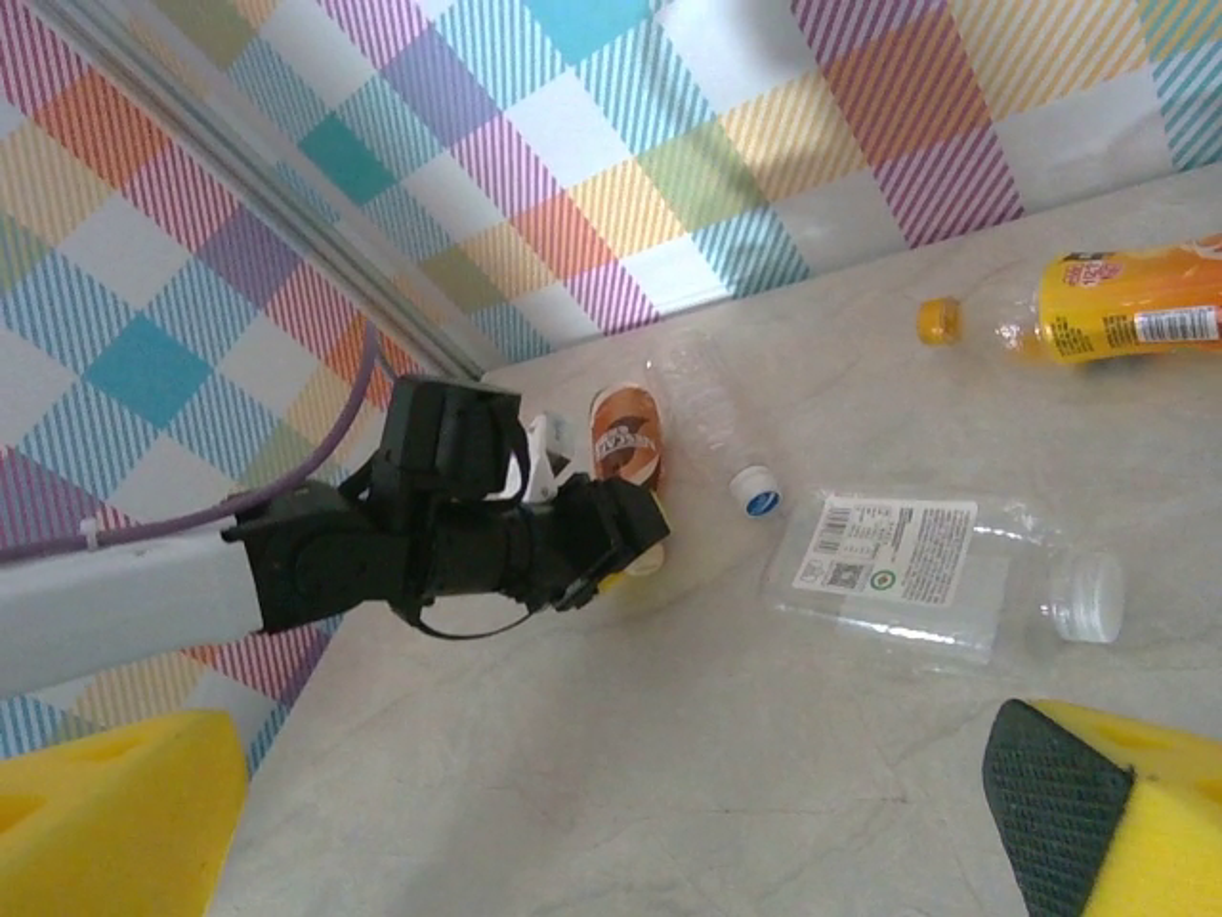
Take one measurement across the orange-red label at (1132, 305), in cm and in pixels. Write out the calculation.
Actual size ≈ 5.2 cm
Edge pixels: (1127, 253), (1137, 352)
Size in the image = √((1137 - 1127)² + (352 - 253)²) = 100 px
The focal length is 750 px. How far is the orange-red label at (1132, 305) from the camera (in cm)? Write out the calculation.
Distance from the camera = focal length · actual size / size in the image = 750 · 5.2 / 100 = 39.0 cm
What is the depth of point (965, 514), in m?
0.37
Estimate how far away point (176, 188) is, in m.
0.79
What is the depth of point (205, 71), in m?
0.75
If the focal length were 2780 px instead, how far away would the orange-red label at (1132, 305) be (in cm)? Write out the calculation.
Distance from the camera = focal length · actual size / size in the image = 2780 · 5.2 / 100 = 144.6 cm
